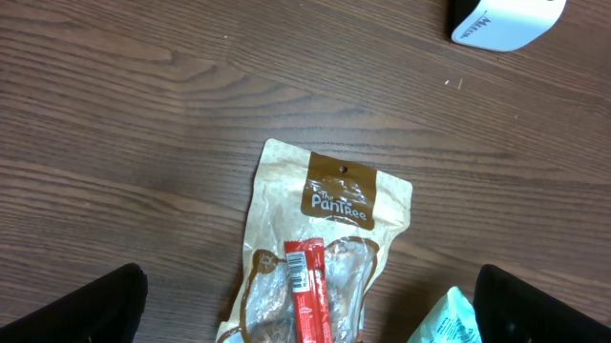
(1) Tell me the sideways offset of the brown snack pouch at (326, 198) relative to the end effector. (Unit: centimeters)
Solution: It comes to 1.7 centimeters to the right.
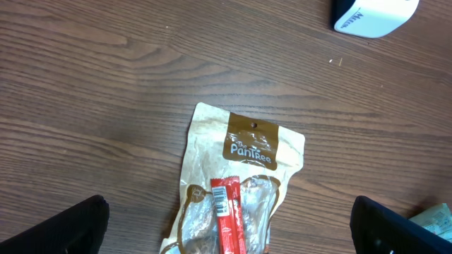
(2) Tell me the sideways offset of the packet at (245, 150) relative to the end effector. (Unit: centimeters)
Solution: It comes to 2.3 centimeters to the right.
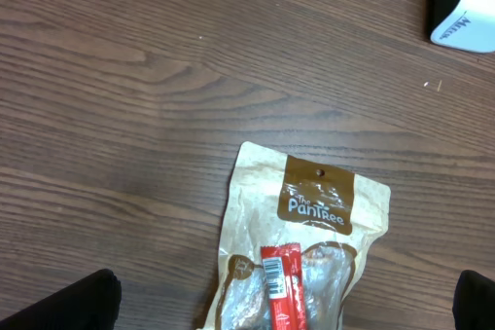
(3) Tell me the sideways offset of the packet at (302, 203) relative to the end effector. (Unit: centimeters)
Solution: It comes to 1.8 centimeters to the right.
